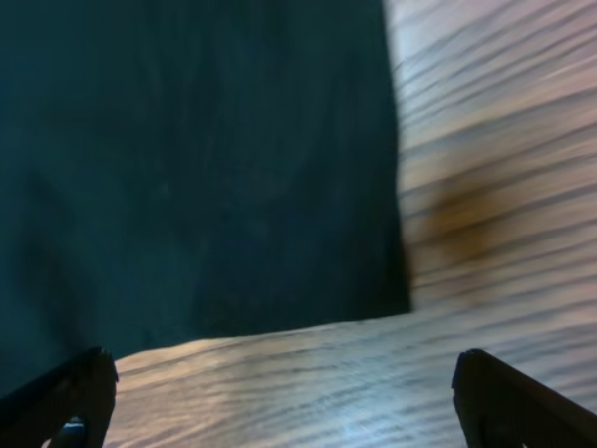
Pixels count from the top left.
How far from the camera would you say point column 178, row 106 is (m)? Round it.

0.14

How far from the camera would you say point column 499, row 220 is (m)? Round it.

0.12

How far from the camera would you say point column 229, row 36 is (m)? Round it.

0.13

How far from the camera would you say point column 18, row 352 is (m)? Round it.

0.18

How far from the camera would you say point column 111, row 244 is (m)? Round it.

0.16

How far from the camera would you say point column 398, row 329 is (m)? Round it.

0.14

